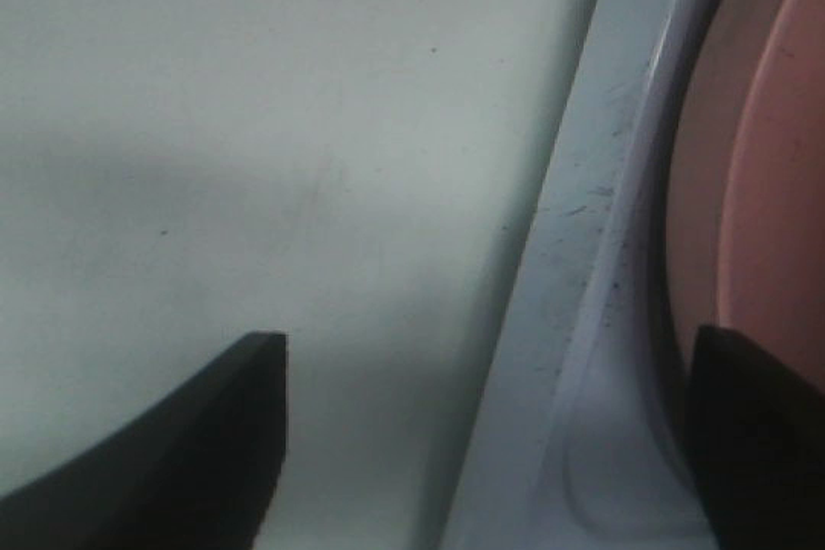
Q1. Give the depth of the pink plate at pixel (789,254) relative to the camera. Give it in centimetres.
A1. Close to 21.3 cm.

Q2. Where is the pink plate at pixel (789,254) left-right relative to the gripper fingers, and how far (centimetres)?
A2. 8.5 cm right, more or less.

